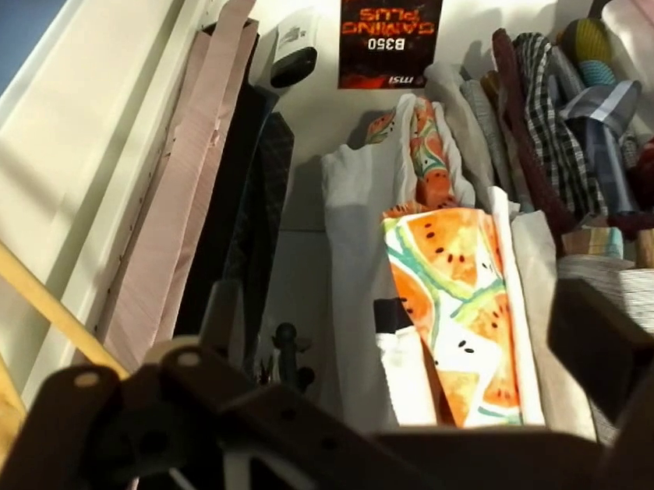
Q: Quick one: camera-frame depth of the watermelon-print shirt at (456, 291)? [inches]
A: 16.4 inches
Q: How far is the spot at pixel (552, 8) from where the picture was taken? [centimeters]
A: 78.1 centimeters
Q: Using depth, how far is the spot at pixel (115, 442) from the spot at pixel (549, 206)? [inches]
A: 21.0 inches
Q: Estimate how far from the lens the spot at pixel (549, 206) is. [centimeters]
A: 56.9 centimeters
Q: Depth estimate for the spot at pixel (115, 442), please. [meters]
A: 0.106 meters
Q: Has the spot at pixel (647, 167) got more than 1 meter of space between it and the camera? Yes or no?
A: No
